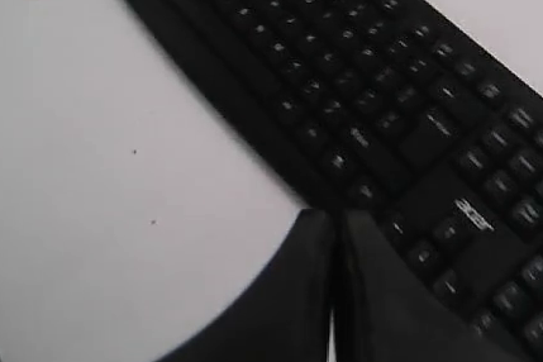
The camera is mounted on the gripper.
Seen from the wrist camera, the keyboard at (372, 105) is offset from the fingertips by 2.9 centimetres to the right.
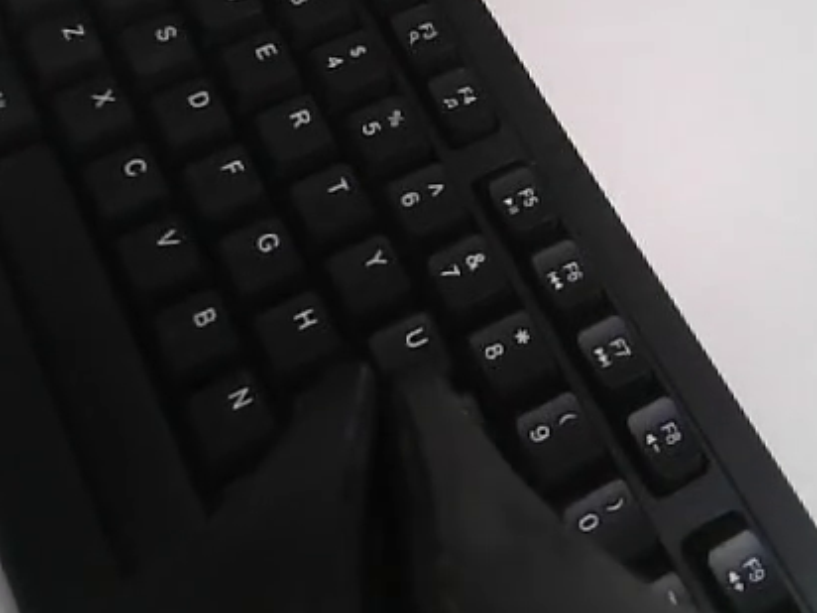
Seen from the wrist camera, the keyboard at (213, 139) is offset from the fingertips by 3.5 centimetres to the left.
